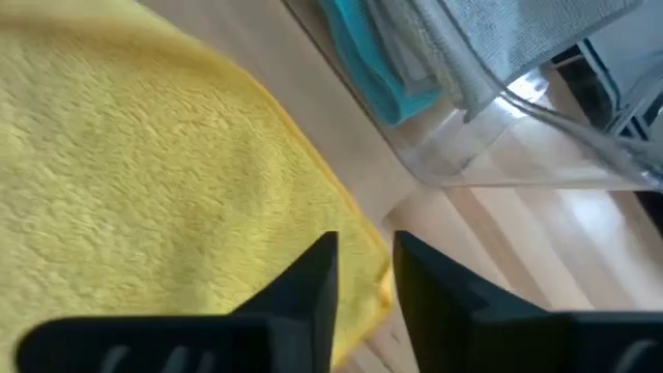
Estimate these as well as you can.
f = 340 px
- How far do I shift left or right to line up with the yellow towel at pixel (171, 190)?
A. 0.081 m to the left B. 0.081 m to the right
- A
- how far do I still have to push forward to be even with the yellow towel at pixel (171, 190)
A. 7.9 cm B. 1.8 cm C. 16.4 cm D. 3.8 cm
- D
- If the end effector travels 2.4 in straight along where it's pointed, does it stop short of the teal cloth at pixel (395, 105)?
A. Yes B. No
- A
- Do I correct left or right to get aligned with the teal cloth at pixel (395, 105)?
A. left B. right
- B
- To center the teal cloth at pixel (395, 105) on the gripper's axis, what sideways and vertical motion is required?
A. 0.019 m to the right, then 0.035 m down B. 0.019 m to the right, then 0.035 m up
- B
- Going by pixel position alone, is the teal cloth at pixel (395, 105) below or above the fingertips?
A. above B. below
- A
